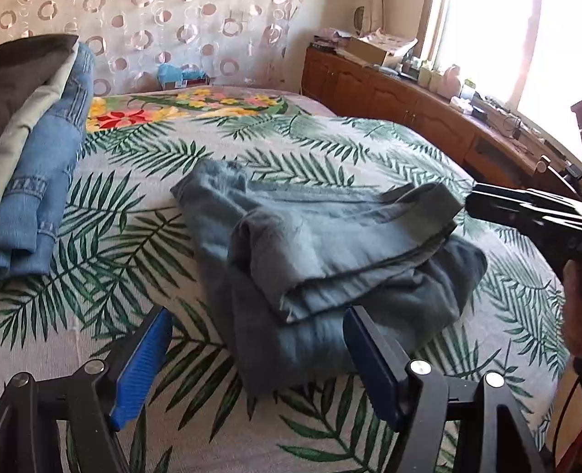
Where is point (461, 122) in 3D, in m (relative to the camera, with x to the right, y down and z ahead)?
(0.836, -0.539, 1.102)

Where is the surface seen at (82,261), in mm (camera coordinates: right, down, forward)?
(-134, 16, 147)

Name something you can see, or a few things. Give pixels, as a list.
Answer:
- pants (323,249)

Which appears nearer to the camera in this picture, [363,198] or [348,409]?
[348,409]

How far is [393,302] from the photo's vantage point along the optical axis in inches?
6.05

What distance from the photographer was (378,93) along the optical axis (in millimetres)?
1490

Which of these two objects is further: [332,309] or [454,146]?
[454,146]

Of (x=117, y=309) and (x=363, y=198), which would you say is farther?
(x=363, y=198)

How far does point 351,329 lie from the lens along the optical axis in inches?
4.13

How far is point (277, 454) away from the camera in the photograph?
10.2 cm

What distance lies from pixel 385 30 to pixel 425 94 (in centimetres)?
88.1

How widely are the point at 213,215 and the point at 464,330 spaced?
0.20 meters

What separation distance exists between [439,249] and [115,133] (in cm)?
34.7

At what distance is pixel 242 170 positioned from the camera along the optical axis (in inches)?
8.13

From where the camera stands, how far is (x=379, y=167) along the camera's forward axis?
322mm

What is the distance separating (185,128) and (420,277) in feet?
0.93

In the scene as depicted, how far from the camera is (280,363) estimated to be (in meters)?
0.12

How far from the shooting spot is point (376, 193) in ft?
0.88
